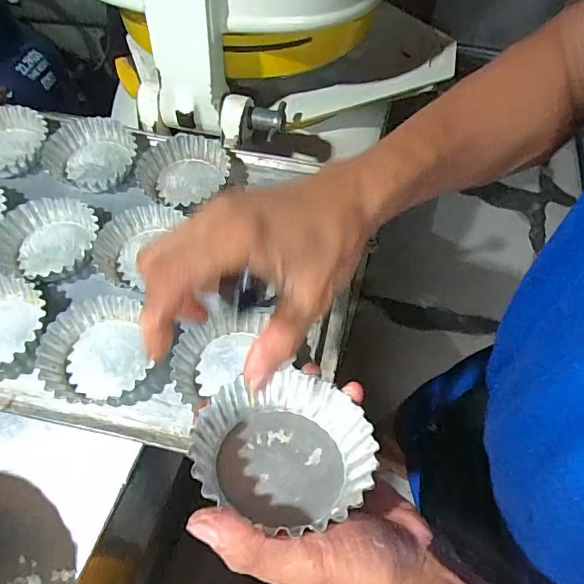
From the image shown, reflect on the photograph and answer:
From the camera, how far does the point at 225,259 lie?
227 mm

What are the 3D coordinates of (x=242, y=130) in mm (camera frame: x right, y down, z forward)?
(-66, -217, 621)

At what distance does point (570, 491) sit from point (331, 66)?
2.082 feet

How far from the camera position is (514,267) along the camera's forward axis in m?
1.449

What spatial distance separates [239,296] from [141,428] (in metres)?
0.206

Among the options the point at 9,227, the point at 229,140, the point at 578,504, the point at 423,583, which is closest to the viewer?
the point at 423,583

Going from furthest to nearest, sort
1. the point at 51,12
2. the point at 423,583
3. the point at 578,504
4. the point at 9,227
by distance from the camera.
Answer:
the point at 51,12
the point at 9,227
the point at 578,504
the point at 423,583

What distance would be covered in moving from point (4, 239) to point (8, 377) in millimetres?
150

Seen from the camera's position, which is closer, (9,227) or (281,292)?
(281,292)

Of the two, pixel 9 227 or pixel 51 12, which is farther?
pixel 51 12

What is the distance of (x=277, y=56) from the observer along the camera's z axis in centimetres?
61.5

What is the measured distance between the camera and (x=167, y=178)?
1.739 ft

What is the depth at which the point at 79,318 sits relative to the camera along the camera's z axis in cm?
42.8

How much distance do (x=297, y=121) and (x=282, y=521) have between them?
22.53 inches

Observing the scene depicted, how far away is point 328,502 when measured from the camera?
0.855ft

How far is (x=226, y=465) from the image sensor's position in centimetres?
27.1

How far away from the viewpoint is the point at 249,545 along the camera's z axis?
21.1 cm

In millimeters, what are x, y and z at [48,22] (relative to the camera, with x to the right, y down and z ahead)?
(-652, -721, 1250)

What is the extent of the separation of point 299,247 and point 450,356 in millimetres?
1241

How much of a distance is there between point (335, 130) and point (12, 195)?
0.457 meters

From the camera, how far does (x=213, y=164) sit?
0.538 metres

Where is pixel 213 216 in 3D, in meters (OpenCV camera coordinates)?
(-0.040, -0.039, 0.238)

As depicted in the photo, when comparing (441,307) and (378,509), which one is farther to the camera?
(441,307)
